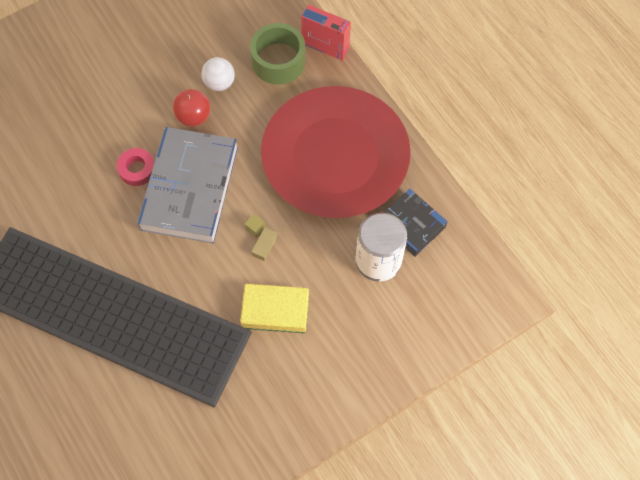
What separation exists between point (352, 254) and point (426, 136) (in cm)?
90.1

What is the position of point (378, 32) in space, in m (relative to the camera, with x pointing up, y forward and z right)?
(0.540, 2.516, 0.152)

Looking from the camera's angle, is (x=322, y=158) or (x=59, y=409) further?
(x=322, y=158)

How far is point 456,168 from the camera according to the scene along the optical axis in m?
2.36

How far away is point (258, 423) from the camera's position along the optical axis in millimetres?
1455

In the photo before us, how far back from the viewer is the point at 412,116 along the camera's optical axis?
2417 millimetres

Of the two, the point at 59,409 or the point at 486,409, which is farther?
the point at 486,409

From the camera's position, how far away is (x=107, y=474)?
1.42 meters

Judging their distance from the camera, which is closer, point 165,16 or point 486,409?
point 165,16

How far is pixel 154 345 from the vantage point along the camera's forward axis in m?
1.49

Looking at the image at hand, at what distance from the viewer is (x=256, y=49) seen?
1.68 meters

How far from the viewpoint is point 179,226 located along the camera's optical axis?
1550mm

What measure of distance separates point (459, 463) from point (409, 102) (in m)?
0.90

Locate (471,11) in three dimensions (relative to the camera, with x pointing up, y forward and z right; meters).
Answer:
(0.601, 2.543, 0.399)

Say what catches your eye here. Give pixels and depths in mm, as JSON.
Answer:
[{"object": "book", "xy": [188, 185], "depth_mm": 1579}, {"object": "sponge", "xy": [274, 308], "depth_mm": 1495}]

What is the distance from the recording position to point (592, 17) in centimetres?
253.8

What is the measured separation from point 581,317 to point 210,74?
3.520 ft

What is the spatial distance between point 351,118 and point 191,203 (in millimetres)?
315
